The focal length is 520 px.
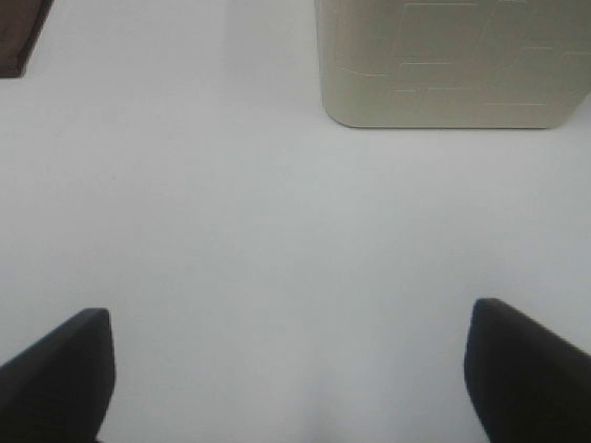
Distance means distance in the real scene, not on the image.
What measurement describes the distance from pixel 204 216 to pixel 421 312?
16.7 centimetres

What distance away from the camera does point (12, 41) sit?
46.3cm

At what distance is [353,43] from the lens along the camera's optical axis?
34.8cm

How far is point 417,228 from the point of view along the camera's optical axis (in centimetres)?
38.7

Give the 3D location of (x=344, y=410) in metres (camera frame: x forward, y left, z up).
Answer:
(0.318, -0.029, -0.113)

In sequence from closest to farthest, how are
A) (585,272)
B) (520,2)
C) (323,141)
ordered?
(520,2)
(585,272)
(323,141)

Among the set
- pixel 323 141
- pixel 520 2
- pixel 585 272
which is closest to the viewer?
pixel 520 2

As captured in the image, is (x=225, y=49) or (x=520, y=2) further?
(x=225, y=49)

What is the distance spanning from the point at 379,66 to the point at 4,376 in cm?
32.5

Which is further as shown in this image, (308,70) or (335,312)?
(308,70)

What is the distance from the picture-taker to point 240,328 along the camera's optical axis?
343 mm

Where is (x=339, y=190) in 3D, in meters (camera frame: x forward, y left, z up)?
(0.403, -0.034, 0.024)

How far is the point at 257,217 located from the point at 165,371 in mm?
124

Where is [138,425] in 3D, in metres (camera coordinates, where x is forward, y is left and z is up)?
(0.310, 0.092, -0.119)

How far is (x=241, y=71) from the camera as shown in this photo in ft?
1.54

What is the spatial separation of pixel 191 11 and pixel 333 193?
252 mm

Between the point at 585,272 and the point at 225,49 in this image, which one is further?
the point at 225,49

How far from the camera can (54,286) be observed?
354 mm

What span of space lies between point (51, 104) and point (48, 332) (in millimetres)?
204

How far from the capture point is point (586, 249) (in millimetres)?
382

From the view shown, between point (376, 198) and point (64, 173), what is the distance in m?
0.24

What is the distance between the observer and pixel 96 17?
50.2 centimetres

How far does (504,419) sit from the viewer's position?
0.348 ft
